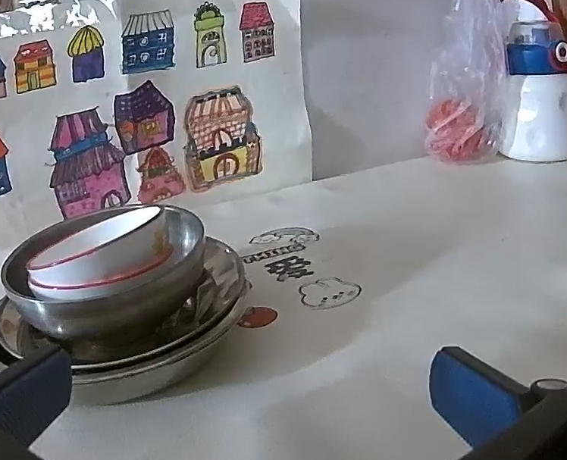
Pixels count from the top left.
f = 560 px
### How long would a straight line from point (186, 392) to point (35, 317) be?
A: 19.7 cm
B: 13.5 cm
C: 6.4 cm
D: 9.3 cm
D

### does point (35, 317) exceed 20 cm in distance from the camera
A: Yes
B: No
A

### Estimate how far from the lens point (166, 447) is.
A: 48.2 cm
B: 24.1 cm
B

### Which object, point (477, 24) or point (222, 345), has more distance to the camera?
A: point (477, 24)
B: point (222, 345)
A

